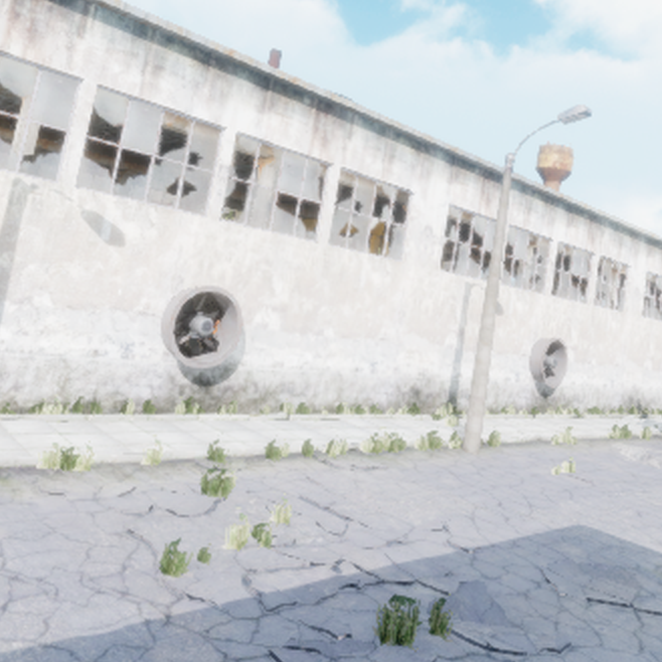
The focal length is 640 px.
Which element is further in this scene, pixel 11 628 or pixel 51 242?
pixel 51 242

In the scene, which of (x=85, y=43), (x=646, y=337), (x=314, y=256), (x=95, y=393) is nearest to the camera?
(x=85, y=43)

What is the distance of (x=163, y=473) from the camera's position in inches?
515

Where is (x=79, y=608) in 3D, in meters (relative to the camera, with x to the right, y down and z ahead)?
(-2.79, 2.99, 7.94)

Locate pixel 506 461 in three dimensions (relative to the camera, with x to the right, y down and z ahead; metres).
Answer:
(5.00, 3.55, 19.23)

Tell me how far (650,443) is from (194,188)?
24662mm

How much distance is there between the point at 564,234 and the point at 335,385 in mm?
15086

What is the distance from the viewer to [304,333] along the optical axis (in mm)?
20725

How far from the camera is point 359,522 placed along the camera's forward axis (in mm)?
12007

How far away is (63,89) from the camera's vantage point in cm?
1736

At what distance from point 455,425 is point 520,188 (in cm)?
1083

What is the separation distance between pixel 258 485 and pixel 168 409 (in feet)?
18.6

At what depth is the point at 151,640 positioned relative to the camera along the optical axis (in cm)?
757

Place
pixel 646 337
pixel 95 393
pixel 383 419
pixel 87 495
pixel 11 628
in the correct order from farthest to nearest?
pixel 646 337 > pixel 383 419 > pixel 95 393 > pixel 87 495 > pixel 11 628

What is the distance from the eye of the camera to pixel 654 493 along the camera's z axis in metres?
18.3

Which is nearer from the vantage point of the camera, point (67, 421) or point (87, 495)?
point (87, 495)

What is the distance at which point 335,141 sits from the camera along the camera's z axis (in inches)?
798

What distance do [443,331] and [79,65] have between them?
1604 centimetres

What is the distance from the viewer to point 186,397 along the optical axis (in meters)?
18.4

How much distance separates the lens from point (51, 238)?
15246mm

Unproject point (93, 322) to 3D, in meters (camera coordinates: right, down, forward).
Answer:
(-5.86, -0.31, 16.30)

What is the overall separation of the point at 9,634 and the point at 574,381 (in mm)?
29230

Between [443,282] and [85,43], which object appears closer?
[85,43]
